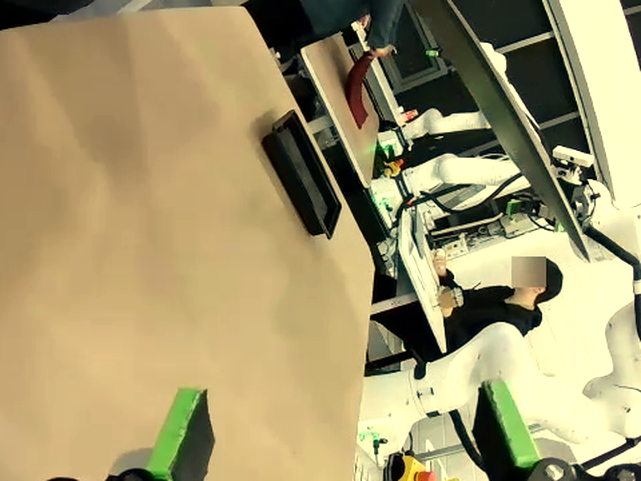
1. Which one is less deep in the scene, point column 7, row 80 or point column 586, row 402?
point column 7, row 80
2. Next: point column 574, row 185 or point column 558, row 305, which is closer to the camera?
point column 574, row 185
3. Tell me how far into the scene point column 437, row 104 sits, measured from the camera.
455.9 cm
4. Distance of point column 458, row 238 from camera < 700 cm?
yes
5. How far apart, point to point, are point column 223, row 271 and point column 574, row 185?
65.9 cm
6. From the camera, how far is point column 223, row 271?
47.0 cm
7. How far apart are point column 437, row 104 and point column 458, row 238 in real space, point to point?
149.6 cm
